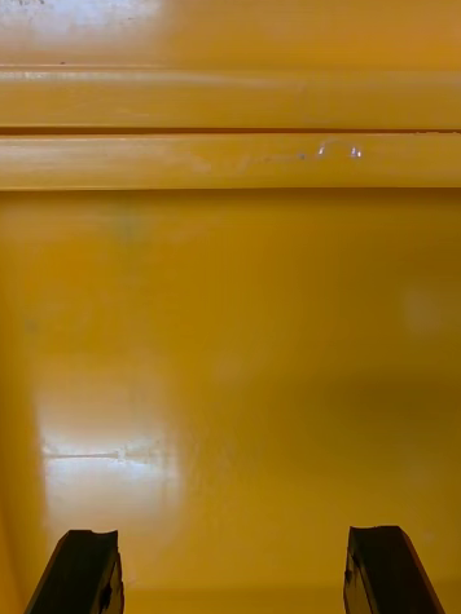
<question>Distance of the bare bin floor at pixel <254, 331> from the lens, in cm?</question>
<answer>That's 23.1 cm.</answer>
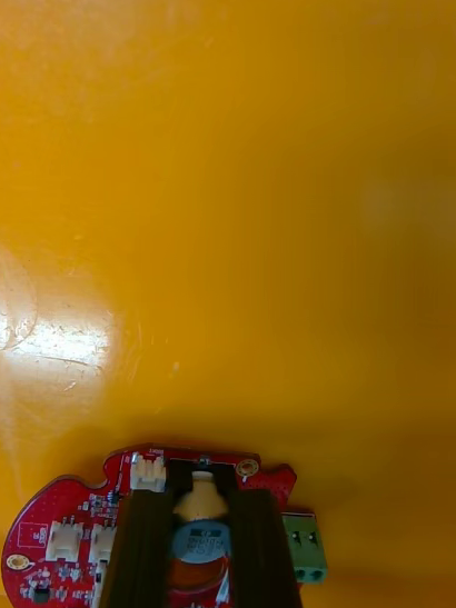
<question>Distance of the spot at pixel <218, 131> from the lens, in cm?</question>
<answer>That's 7.8 cm.</answer>
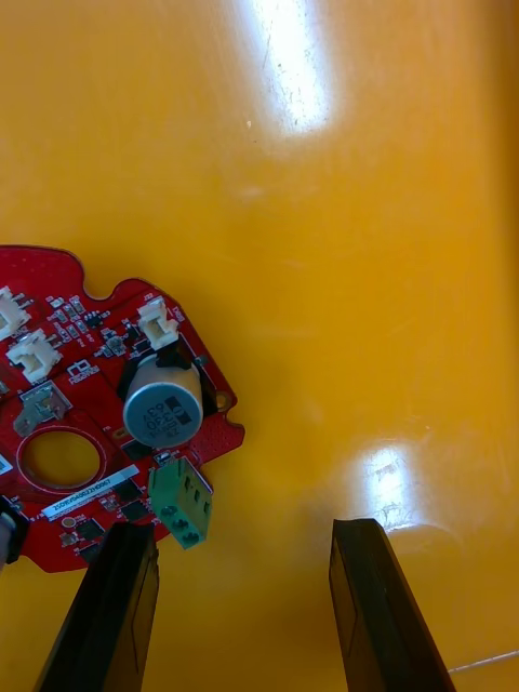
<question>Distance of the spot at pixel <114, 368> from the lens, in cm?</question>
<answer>That's 9.5 cm.</answer>
